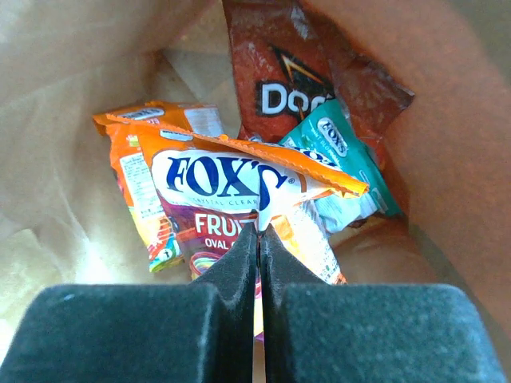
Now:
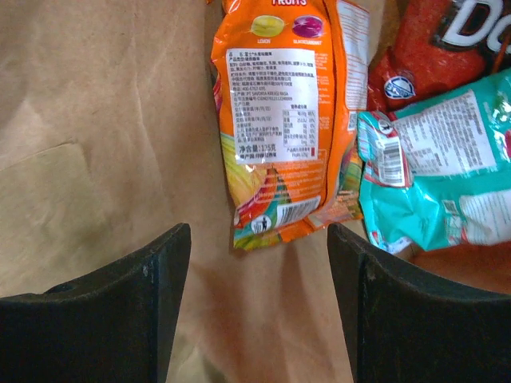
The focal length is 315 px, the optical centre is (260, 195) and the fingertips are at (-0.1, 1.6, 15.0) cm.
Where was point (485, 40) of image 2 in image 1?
[287, 107]
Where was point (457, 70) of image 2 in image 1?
[280, 126]
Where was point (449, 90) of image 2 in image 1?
[282, 138]
